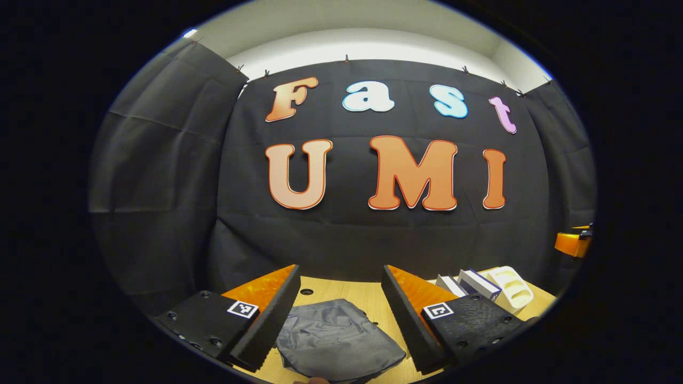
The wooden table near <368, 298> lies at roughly 56 centimetres from the camera.
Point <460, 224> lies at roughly 60 centimetres from the camera.
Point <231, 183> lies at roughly 76 centimetres from the camera.
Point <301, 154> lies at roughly 70 centimetres from the camera.
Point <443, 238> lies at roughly 62 centimetres from the camera.
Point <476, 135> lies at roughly 55 centimetres from the camera.
